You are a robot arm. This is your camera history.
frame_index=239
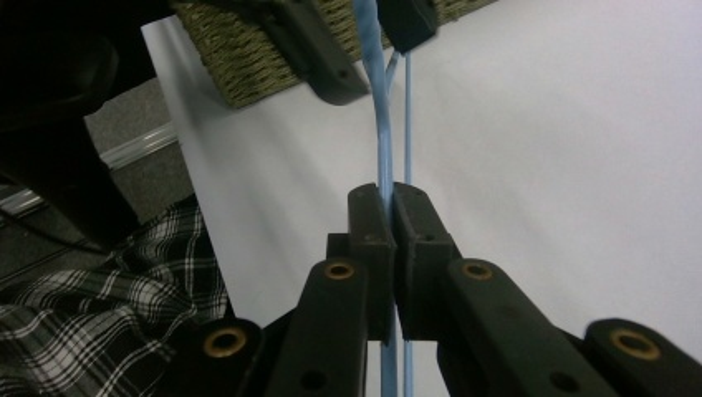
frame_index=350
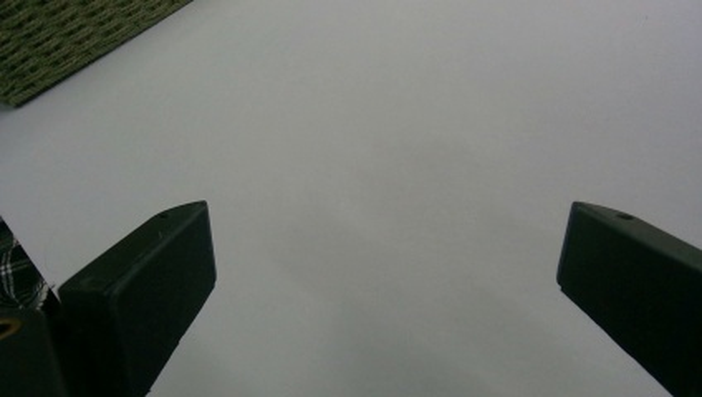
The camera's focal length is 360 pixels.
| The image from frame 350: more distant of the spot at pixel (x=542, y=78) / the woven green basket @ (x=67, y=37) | the woven green basket @ (x=67, y=37) |
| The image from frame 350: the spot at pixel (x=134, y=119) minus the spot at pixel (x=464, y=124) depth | 0.055 meters |
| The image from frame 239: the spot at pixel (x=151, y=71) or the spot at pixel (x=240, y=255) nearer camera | the spot at pixel (x=240, y=255) |
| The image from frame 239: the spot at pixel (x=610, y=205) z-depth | 0.248 meters |
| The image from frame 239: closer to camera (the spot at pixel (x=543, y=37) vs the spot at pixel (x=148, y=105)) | the spot at pixel (x=543, y=37) |
